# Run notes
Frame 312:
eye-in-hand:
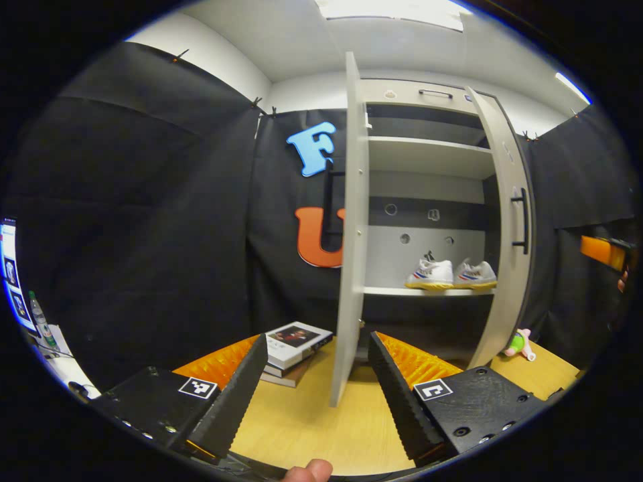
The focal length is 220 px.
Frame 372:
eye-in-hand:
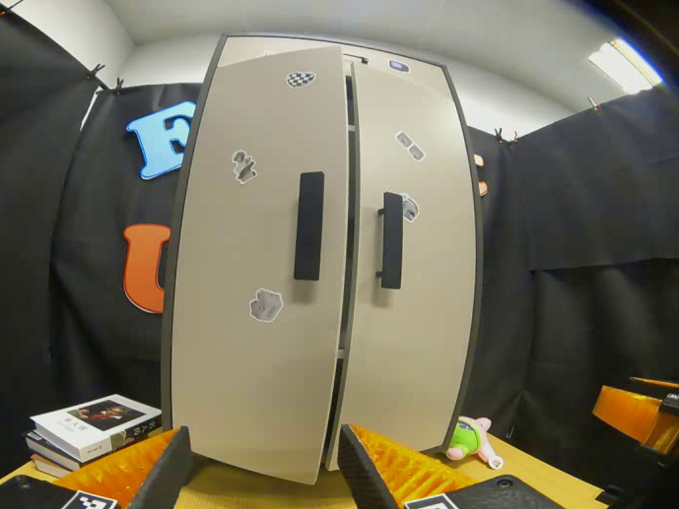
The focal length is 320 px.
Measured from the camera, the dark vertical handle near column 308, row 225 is 363 mm away.
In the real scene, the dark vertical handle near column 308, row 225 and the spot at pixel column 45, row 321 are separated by 864 mm, point to point.
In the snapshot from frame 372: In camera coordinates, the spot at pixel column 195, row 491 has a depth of 338 mm.
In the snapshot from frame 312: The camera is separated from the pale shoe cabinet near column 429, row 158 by 547 mm.
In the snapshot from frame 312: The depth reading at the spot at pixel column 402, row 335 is 559 mm.
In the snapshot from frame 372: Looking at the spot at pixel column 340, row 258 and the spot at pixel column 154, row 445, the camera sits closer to the spot at pixel column 154, row 445.
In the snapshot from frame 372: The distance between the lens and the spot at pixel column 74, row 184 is 731 mm.
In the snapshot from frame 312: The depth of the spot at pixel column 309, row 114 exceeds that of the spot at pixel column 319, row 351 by 392 mm.
